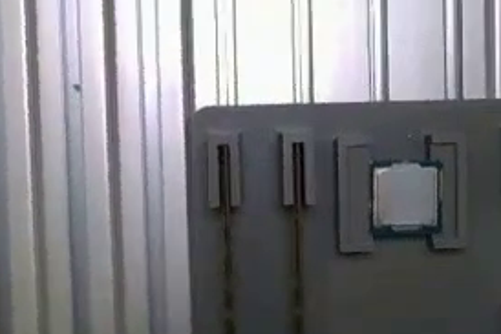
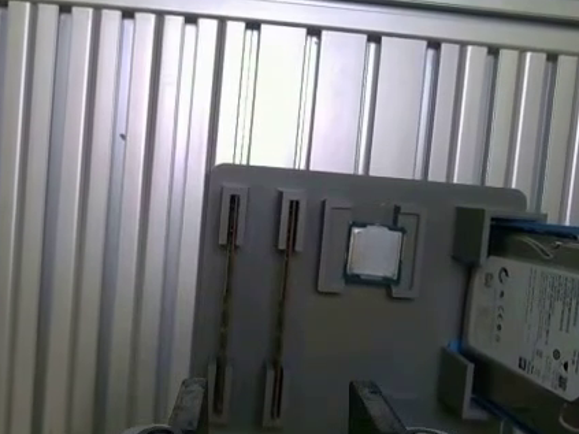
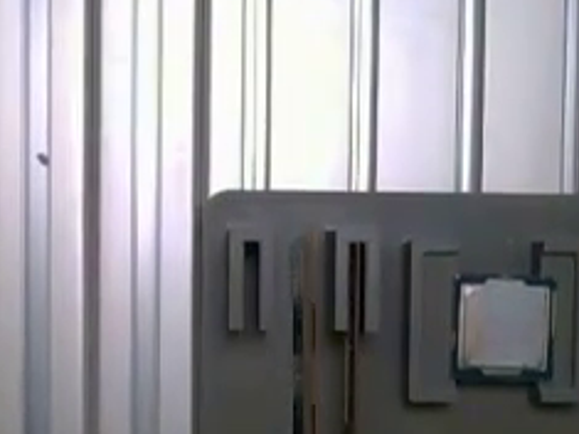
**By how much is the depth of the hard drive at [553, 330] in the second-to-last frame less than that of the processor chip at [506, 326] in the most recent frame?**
0.080 m

